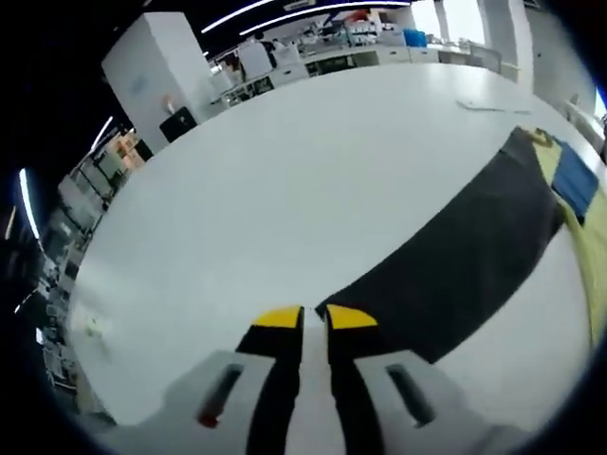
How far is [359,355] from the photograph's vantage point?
0.208 feet

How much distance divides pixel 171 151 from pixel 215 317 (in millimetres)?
928

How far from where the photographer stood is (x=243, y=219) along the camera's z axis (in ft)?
0.80

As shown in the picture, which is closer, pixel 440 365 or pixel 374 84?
pixel 440 365

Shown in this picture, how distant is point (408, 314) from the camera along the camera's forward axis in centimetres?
12.6

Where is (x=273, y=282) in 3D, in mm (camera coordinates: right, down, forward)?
(-35, 55, 176)

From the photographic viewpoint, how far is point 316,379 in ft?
0.37

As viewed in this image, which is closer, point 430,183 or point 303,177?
point 430,183

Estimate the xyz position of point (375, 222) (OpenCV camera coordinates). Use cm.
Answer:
(6.1, -0.1, 18.6)

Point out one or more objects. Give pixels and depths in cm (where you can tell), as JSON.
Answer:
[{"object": "dark sleeve", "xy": [465, 261], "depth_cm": 13.2}, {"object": "broad white worktop", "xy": [284, 180], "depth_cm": 26.9}, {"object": "garment", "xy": [574, 180]}]

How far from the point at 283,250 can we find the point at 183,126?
2.20 m

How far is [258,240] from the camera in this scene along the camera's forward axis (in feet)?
0.70

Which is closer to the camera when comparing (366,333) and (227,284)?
(366,333)

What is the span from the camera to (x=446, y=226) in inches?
6.23

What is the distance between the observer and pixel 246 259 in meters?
0.20

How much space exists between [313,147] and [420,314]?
0.901 ft

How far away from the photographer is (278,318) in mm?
94

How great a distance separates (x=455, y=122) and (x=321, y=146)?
0.26 m
